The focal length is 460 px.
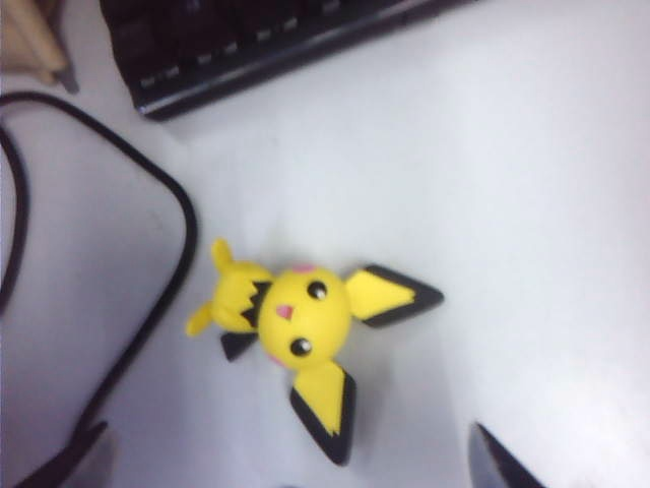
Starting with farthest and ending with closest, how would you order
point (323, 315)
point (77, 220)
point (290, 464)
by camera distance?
point (77, 220) → point (290, 464) → point (323, 315)

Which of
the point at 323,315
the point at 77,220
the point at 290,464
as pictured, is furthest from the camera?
the point at 77,220

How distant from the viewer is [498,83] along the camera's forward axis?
16.8cm

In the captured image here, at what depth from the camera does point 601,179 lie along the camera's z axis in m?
0.156

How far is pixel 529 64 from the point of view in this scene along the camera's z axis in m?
0.167

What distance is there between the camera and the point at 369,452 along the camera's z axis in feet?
0.503

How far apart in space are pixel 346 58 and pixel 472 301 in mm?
104

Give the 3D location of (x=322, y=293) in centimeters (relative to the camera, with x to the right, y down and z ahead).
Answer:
(-0.3, 1.5, 13.9)

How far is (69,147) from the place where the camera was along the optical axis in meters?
0.194

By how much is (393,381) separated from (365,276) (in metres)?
0.038

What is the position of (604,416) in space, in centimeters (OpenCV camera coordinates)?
(8.4, 5.3, 14.3)

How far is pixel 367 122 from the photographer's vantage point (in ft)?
0.571

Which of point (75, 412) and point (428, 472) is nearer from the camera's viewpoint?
point (428, 472)

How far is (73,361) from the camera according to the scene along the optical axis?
6.97 inches

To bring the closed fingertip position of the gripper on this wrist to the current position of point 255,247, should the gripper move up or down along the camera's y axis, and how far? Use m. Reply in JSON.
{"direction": "up", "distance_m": 0.037}

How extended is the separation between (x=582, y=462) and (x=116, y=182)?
194mm

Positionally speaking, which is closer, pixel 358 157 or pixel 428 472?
pixel 428 472

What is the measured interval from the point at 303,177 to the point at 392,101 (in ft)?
0.145

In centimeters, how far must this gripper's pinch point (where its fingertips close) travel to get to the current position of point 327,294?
5.0

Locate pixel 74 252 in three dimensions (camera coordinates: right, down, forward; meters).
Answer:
(-0.103, 0.003, 0.185)

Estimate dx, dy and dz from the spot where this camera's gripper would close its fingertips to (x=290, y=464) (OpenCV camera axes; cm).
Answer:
(-0.5, 3.6, 6.2)

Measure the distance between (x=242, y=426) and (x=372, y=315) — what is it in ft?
0.202

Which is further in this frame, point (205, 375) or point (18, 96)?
point (18, 96)

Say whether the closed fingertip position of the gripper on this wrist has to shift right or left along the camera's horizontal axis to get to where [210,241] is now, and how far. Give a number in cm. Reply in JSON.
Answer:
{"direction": "left", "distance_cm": 3.8}

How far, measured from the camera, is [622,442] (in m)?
0.141

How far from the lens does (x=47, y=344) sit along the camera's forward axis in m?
0.180

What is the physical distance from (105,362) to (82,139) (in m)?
0.092
